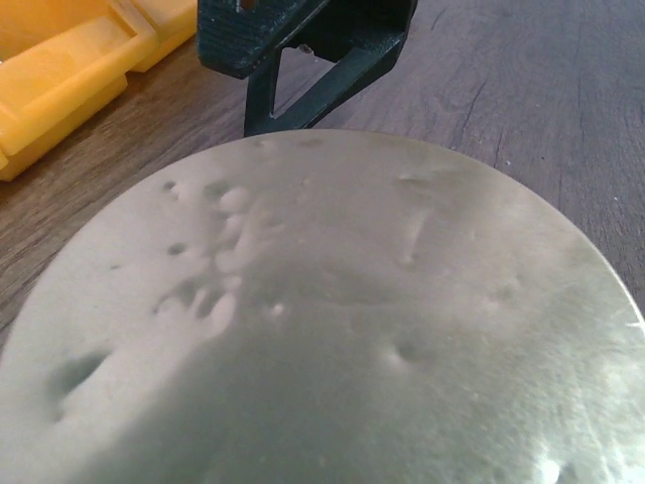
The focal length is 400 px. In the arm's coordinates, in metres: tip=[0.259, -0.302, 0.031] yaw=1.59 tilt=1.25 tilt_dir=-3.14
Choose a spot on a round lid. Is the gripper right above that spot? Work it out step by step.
Round lid: pixel (303, 307)
Going straight down, the gripper lands at: (329, 389)
Error right in the image: about -0.005 m
Error up in the image: about -0.004 m
Image right, in the arm's axes = (cos(yaw), sin(yaw)) = (cos(1.59), sin(1.59)) = (-0.019, 1.000)
Image up, in the arm's axes = (-sin(yaw), cos(yaw)) = (-1.000, -0.019)
Move = error right * image right + error up * image up = -0.005 * (-0.019, 1.000) + (-0.004) * (-1.000, -0.019) = (0.004, -0.005) m
Goal = tip + move = (0.259, -0.302) + (0.004, -0.005) = (0.263, -0.307) m
Distance to move = sqrt(0.004^2 + (-0.005)^2) = 0.006 m
Lined up (within 0.02 m)? 0.006 < 0.02, so yes
